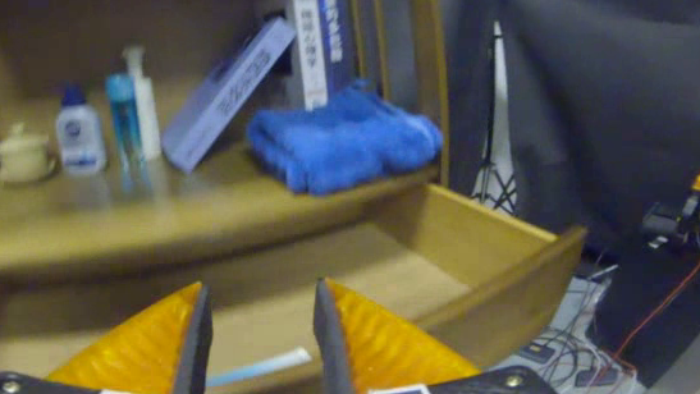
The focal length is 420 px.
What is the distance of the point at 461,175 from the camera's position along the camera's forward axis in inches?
47.57

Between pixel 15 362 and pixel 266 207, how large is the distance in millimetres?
318

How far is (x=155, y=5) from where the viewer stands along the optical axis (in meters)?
0.54

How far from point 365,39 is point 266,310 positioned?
0.40 meters

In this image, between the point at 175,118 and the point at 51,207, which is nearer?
the point at 51,207

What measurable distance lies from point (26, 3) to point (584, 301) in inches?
64.62

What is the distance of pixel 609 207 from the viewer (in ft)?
3.53

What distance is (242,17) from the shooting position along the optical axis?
0.62m

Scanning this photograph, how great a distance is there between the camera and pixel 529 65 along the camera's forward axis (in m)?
1.04

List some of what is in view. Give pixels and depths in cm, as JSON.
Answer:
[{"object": "folded blue towel", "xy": [344, 141], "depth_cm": 40.7}, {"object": "open drawer", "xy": [458, 251], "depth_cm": 43.7}, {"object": "small jar", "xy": [24, 154], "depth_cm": 43.6}, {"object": "leaning box", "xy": [228, 91], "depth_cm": 49.4}]

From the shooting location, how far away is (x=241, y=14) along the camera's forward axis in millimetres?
613

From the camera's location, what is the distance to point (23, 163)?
1.439 feet

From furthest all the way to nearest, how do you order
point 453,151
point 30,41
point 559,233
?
1. point 559,233
2. point 453,151
3. point 30,41

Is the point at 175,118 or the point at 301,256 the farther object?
the point at 175,118

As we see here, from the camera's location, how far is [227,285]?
46.6 centimetres

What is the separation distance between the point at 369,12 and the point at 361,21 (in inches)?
0.85

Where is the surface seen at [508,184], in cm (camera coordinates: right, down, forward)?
(53.7, -2.7, 134.8)

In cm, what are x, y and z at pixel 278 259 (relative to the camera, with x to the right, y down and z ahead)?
(-8.7, 9.2, 52.2)
